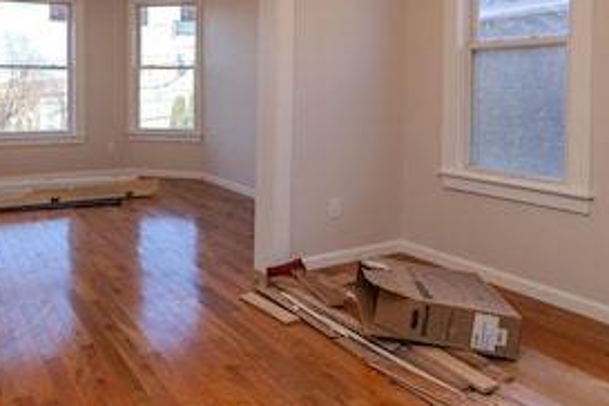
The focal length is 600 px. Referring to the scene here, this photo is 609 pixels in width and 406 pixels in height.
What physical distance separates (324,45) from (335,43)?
0.30 feet

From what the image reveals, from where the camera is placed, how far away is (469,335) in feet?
9.24

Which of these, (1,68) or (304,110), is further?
(1,68)

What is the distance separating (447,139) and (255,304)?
1.64m

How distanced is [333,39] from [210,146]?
3.56m

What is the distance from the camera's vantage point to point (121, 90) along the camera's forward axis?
724cm

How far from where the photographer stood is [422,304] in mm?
2805

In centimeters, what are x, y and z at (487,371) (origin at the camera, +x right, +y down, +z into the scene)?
(73, 66, 269)

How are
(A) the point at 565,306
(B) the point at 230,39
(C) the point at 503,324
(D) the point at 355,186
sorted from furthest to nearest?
1. (B) the point at 230,39
2. (D) the point at 355,186
3. (A) the point at 565,306
4. (C) the point at 503,324

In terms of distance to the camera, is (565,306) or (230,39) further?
(230,39)

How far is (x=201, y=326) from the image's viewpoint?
311 cm

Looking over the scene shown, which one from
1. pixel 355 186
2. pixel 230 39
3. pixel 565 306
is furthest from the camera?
pixel 230 39

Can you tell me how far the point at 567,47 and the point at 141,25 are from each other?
211 inches

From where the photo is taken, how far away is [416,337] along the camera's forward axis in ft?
9.41

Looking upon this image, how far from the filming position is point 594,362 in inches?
113

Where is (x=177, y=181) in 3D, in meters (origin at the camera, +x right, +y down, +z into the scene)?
(-1.57, -0.29, 7.18)

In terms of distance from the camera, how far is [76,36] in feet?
22.2

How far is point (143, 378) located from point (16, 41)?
5406 mm

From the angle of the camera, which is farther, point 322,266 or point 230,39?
point 230,39

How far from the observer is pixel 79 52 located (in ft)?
22.4

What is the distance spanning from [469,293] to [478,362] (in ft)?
1.15

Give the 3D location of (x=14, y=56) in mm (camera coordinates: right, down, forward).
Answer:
(-3402, -1703, 6521)

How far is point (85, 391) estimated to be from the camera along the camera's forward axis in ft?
8.06
